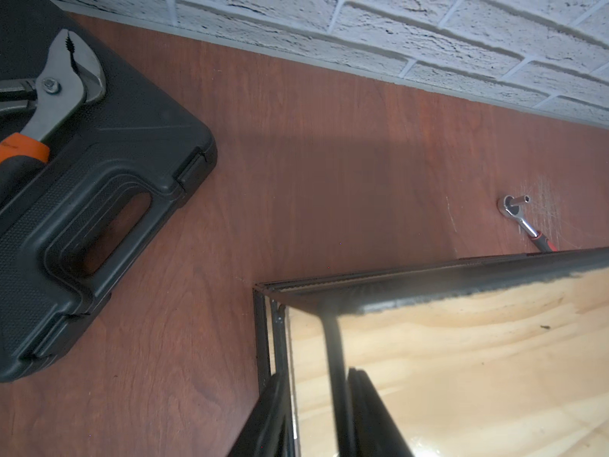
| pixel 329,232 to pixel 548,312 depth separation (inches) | 6.5 |
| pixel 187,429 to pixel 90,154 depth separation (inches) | 1.9 |
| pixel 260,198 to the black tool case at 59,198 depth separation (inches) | 4.3 |
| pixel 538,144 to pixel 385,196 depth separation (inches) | 3.9 |
